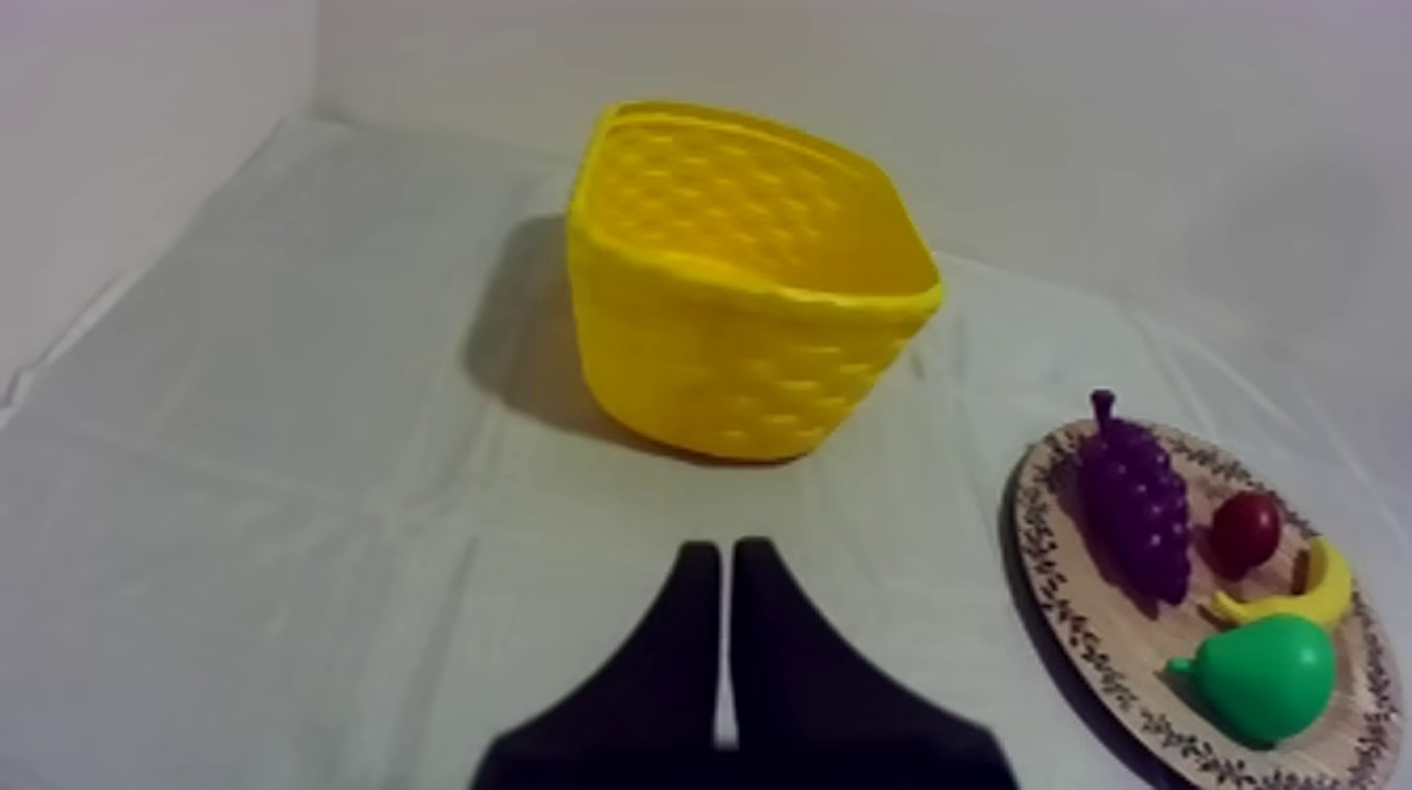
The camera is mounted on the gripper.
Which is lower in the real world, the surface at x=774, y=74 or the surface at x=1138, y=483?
surface at x=1138, y=483
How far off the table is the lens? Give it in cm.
28.5
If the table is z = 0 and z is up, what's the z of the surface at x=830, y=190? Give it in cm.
8.1
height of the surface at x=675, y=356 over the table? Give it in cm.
6.7
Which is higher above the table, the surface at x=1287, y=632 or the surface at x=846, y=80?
surface at x=846, y=80
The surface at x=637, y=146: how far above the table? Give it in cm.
8.8
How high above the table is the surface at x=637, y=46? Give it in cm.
11.1
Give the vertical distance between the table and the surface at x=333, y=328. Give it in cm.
0.0
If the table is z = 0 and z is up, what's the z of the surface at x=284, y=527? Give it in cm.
0.0
